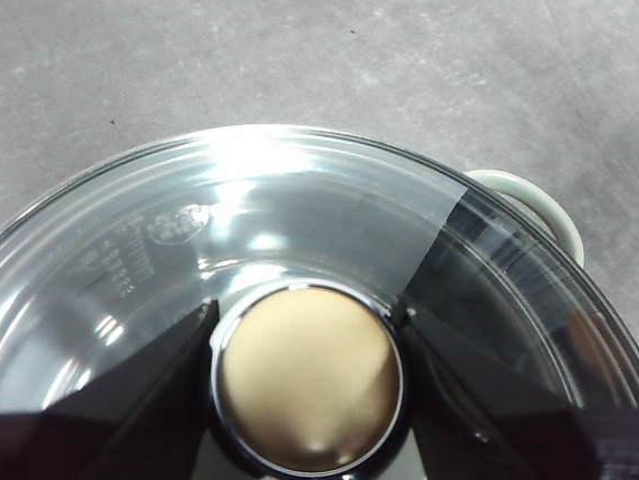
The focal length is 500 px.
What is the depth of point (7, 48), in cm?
40.4
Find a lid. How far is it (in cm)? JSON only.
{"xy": [229, 214], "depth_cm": 21.6}
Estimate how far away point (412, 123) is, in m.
0.411
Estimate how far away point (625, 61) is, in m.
0.478
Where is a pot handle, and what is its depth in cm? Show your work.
Position in the image: (512, 184)
Endpoints: (489, 170), (582, 244)
Size in the image = sqrt((582 - 489)**2 + (244 - 170)**2) = 119 px
Physical size ~ 5.3 cm
Depth = focal length * physical size / size in the image = 500 * 5.3 / 119 = 22.3 cm
